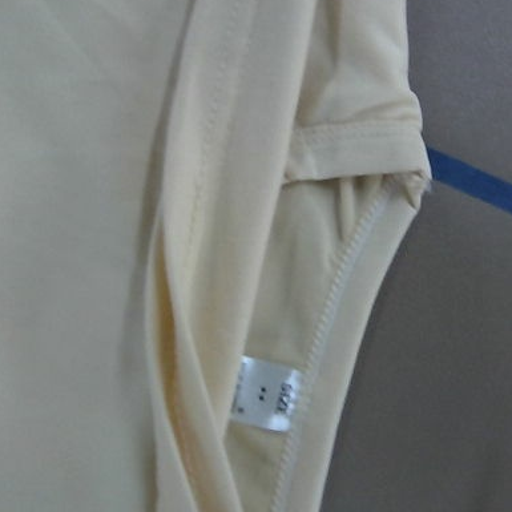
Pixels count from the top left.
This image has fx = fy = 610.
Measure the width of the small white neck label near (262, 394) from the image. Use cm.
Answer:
2.0 centimeters
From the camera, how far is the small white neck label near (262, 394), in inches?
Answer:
8.0 inches
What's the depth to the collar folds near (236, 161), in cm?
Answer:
20.1 centimeters
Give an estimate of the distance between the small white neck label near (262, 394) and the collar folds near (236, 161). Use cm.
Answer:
7.7 centimeters
